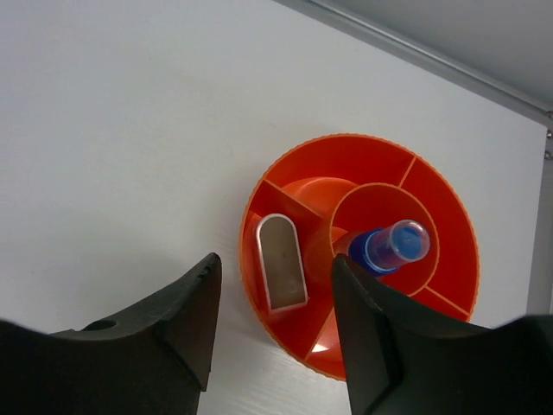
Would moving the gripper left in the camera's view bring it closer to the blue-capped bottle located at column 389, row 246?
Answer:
no
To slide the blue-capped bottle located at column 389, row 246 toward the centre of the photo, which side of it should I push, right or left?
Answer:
right
